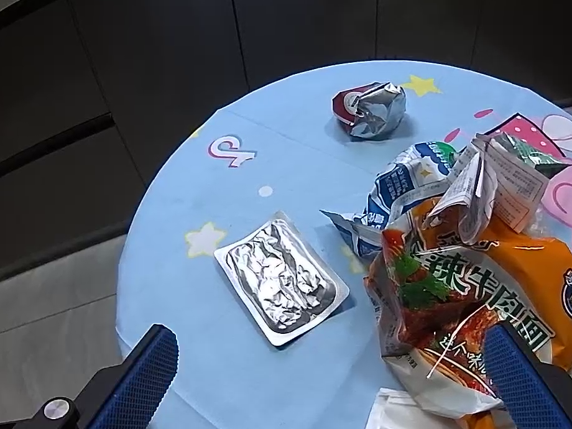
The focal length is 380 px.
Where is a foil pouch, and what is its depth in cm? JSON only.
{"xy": [279, 283], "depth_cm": 28.0}
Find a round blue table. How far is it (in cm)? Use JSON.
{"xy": [232, 404], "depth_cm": 23.0}
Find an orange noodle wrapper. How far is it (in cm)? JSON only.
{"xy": [475, 298], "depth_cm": 21.3}
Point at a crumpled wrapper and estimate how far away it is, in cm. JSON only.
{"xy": [372, 110], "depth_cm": 37.9}
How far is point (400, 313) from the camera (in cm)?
21.8
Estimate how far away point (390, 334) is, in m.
0.232
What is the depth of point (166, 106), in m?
0.814
